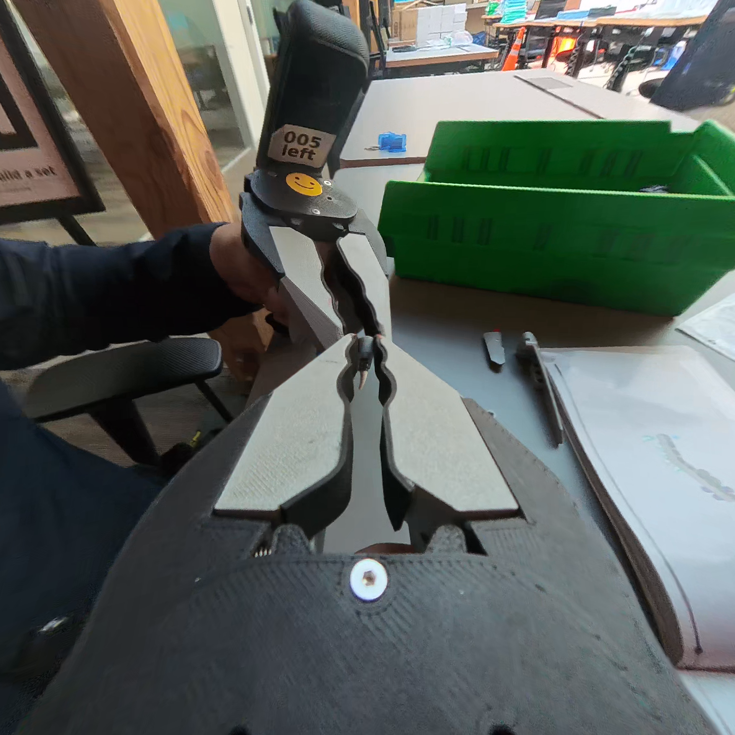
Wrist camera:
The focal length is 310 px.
Prompt: If you measured from the camera, how much farther would point (551, 123) be than the green bin at (557, 222)?
(a) 169 millimetres (b) 106 millimetres
Response: (b) 106 millimetres

Prompt: What's the depth to point (665, 633)?
(a) 88 millimetres (b) 138 millimetres (c) 217 millimetres (d) 56 millimetres
Response: (b) 138 millimetres

Prompt: the depth at point (514, 99)?
(a) 943 millimetres (b) 1510 millimetres
Response: (a) 943 millimetres

